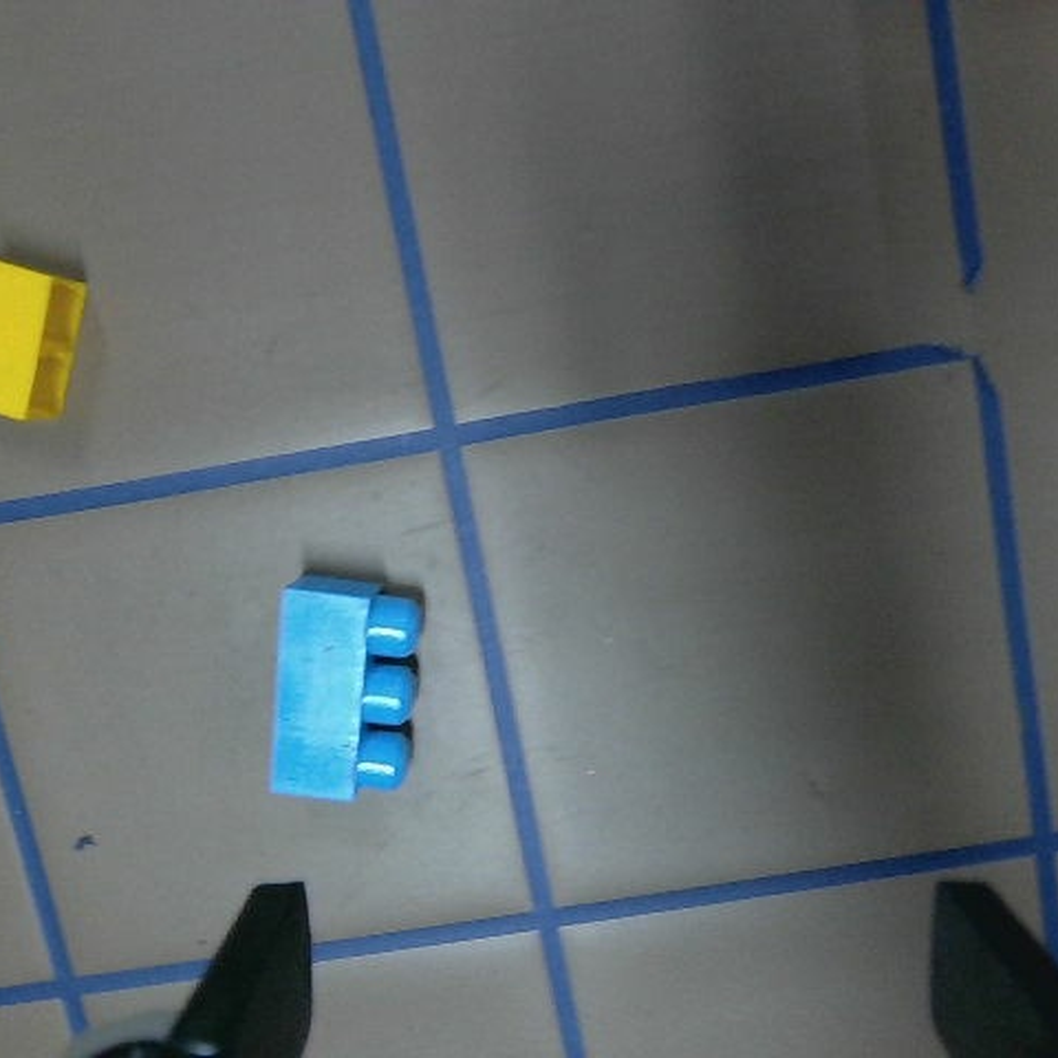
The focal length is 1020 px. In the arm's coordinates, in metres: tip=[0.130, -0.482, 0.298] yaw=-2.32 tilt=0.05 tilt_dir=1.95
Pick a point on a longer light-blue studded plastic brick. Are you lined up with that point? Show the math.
Longer light-blue studded plastic brick: pixel (344, 699)
Going straight down, the gripper lands at: (591, 557)
Gap right in the picture ≈ -0.106 m
Gap up in the picture ≈ -0.056 m
Picture right, in the arm's axes = (cos(yaw), sin(yaw)) = (cos(-2.32), sin(-2.32)) = (-0.681, -0.732)
Picture up, in the arm's axes = (-sin(yaw), cos(yaw)) = (0.732, -0.681)
Move = gap right × picture right + gap up × picture up = -0.106 × (-0.681, -0.732) + (-0.056) × (0.732, -0.681) = (0.031, 0.116) m
New position = tip + move = (0.130, -0.482) + (0.031, 0.116) = (0.161, -0.366) m
Length of the move = √(0.031² + 0.116²) = 0.120 m
Lined up (within 0.02 m)? 0.120 ≥ 0.02, so no
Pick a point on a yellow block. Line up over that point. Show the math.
Yellow block: pixel (5, 353)
Going straight down, the gripper lands at: (591, 557)
Gap right in the picture ≈ -0.245 m
Gap up in the picture ≈ 0.092 m
Picture right, in the arm's axes = (cos(yaw), sin(yaw)) = (cos(-2.32), sin(-2.32)) = (-0.681, -0.732)
Picture up, in the arm's axes = (-sin(yaw), cos(yaw)) = (0.732, -0.681)
Move = gap right × picture right + gap up × picture up = -0.245 × (-0.681, -0.732) + 0.092 × (0.732, -0.681) = (0.234, 0.117) m
New position = tip + move = (0.130, -0.482) + (0.234, 0.117) = (0.364, -0.365) m
Length of the move = √(0.234² + 0.117²) = 0.262 m
Lined up before the move (within 0.02 m)? 0.262 ≥ 0.02, so no
